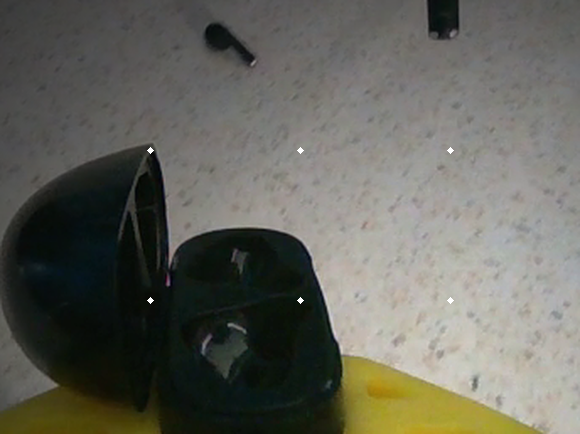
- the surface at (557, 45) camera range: 376mm
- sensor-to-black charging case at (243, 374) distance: 73mm
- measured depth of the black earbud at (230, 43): 325mm
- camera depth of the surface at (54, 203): 71mm
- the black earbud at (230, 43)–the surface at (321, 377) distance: 280mm
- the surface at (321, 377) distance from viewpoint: 68mm
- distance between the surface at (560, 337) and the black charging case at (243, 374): 208mm
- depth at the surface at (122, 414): 70mm
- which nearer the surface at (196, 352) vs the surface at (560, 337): The surface at (196, 352)
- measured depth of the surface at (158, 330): 78mm
